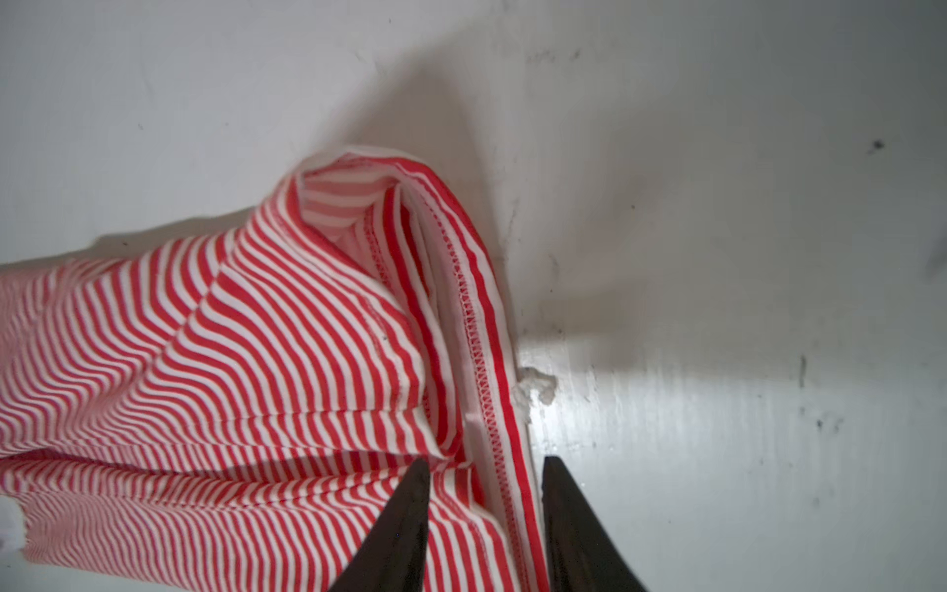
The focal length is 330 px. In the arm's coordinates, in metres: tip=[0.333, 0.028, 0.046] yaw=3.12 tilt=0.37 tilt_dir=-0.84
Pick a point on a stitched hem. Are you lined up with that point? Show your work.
Stitched hem: at (492, 390)
Spot straight below the gripper: (503, 408)
Gap right in the image ≈ -0.005 m
Gap up in the image ≈ 0.007 m
Image right, in the arm's axes = (cos(yaw), sin(yaw)) = (cos(3.12), sin(3.12)) = (-1.000, 0.022)
Image up, in the arm's axes = (-sin(yaw), cos(yaw)) = (-0.022, -1.000)
Move = gap right × image right + gap up × image up = -0.005 × (-1.000, 0.022) + 0.007 × (-0.022, -1.000) = (0.005, -0.007) m
New position = tip + move = (0.333, 0.028) + (0.005, -0.007) = (0.338, 0.021) m
Length of the move = √(0.005² + (-0.007)²) = 0.009 m
Lined up (within 0.02 m)? 0.009 < 0.02, so yes
